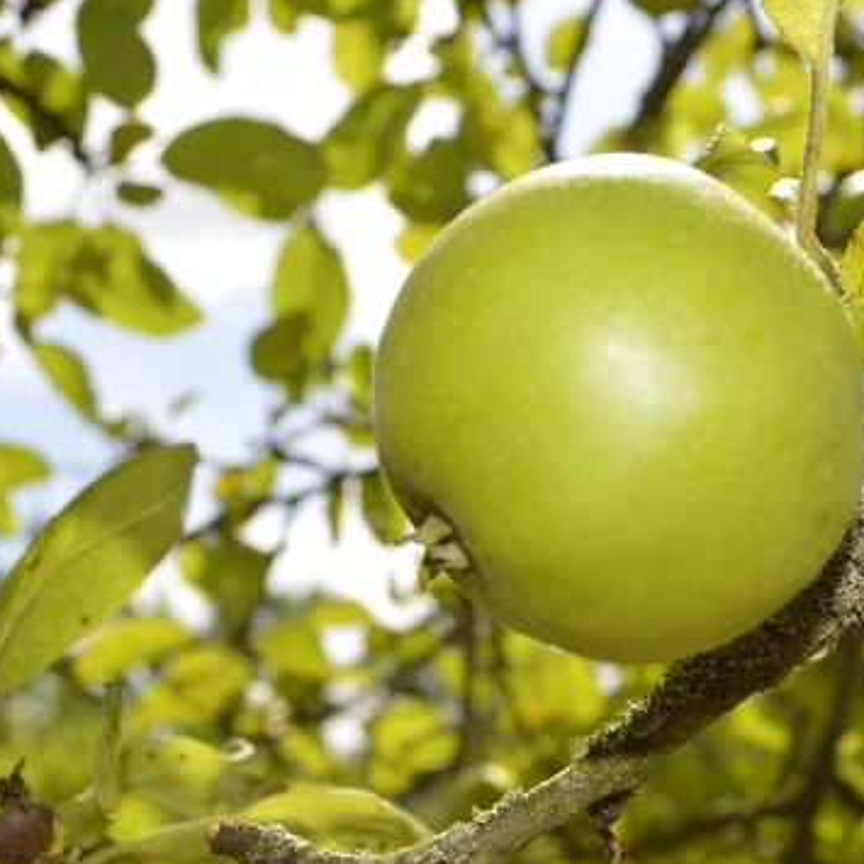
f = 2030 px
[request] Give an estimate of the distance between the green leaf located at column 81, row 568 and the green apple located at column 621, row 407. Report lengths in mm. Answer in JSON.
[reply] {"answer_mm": 153}
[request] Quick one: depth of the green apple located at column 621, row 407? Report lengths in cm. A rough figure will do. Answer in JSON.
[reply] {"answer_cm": 26}
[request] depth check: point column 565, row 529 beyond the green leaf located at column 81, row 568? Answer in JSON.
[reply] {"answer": false}
